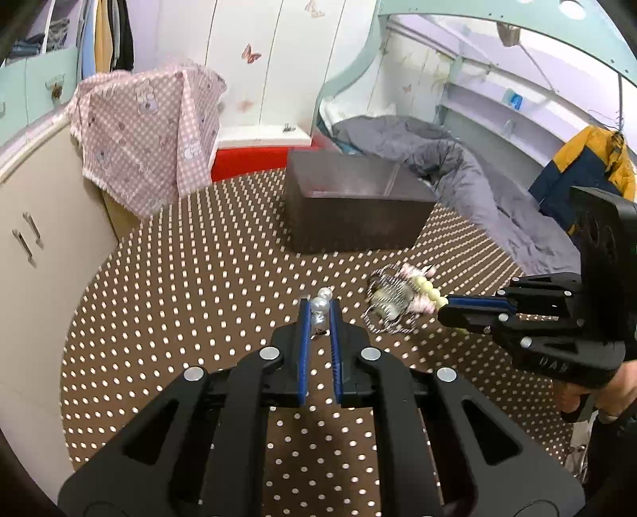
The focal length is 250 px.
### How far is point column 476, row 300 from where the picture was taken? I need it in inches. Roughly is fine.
6in

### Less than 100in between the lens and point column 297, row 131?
yes

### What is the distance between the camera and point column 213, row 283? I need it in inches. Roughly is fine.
7in

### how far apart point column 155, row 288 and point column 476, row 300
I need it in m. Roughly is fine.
0.25m

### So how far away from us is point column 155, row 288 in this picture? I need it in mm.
171mm

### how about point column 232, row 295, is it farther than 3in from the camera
yes

